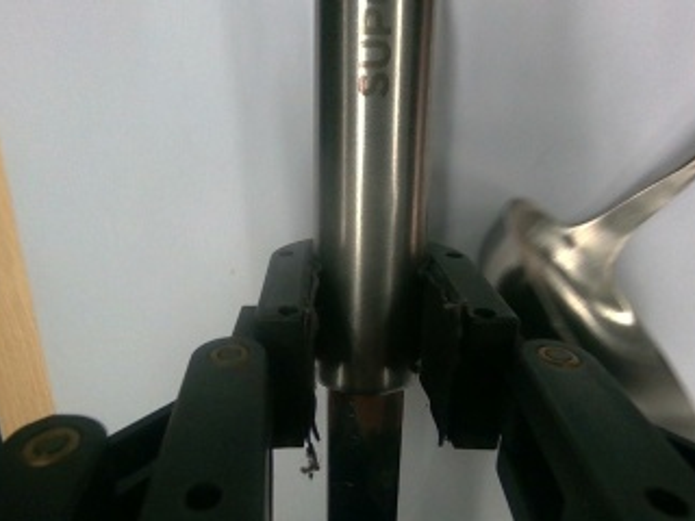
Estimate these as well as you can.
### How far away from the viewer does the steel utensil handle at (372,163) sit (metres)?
0.087 meters

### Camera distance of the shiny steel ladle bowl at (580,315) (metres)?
0.128 meters

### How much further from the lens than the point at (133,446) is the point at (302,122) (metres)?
0.069 meters

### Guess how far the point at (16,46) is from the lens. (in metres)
0.124 meters

